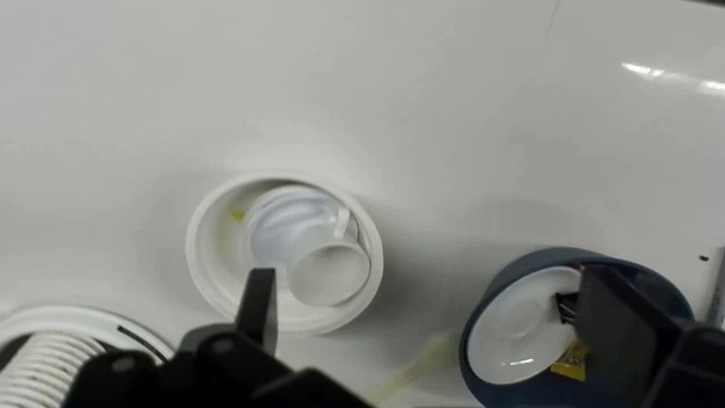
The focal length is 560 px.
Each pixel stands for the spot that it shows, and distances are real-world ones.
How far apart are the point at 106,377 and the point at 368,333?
44.0 cm

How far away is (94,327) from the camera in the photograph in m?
0.50

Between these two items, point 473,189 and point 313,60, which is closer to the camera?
point 313,60

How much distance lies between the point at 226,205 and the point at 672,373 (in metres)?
0.37

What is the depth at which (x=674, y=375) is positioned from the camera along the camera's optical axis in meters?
0.10

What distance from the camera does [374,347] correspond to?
1.748ft

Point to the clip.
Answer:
(565, 306)

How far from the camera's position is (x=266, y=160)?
0.45 meters

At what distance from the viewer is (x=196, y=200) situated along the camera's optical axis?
46.9cm

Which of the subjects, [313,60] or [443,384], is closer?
[313,60]

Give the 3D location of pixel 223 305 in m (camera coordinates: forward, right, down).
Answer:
(0.454, -0.114, 0.084)

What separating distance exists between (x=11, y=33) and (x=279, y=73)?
8.14 inches

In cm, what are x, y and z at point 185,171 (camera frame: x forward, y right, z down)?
(45.8, -14.7, -2.7)

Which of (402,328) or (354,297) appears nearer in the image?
(354,297)

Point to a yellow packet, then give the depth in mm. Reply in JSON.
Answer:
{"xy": [571, 361], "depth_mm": 506}

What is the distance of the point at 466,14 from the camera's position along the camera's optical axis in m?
0.40

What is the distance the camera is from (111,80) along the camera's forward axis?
1.398 feet

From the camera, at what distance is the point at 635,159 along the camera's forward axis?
0.44 metres

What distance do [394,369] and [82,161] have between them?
340 millimetres
